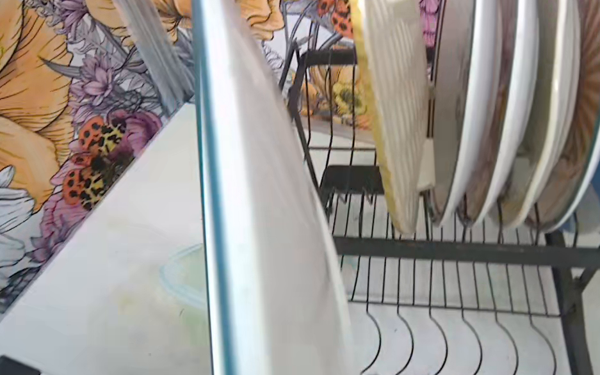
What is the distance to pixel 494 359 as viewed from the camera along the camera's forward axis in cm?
44.1

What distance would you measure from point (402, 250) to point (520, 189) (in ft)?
0.276

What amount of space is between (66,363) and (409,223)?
485 millimetres

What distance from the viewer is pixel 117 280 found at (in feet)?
2.027

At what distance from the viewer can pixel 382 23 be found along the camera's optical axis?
0.687 feet

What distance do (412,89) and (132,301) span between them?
483 mm

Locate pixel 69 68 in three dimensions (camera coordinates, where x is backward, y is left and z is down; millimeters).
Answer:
(-673, 341, -168)

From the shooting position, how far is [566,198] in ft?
0.745

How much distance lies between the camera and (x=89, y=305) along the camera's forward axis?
60.3 centimetres

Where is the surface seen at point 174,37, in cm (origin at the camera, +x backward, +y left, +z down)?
(-77.8, 22.0, -25.1)

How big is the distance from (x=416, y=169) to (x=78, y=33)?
60.4 centimetres

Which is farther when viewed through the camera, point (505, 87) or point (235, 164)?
point (505, 87)

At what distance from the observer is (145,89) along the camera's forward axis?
0.809 m

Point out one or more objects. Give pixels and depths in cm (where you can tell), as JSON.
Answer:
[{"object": "yellow woven tray", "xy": [387, 70], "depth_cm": 22.0}, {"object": "faint see-through round dish", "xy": [181, 283]}]

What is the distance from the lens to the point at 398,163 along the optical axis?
24.7cm

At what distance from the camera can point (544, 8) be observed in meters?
0.195

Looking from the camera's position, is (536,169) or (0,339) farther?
(0,339)

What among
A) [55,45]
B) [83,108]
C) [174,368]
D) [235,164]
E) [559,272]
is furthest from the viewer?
[83,108]
